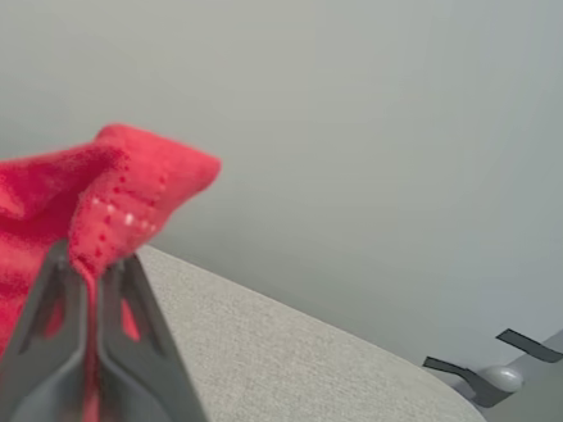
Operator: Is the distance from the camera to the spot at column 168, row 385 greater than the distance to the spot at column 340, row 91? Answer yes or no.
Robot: no
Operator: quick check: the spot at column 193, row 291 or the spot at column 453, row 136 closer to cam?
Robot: the spot at column 193, row 291
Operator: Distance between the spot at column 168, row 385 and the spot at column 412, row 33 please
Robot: 516 millimeters
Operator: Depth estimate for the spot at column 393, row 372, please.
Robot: 558 millimeters
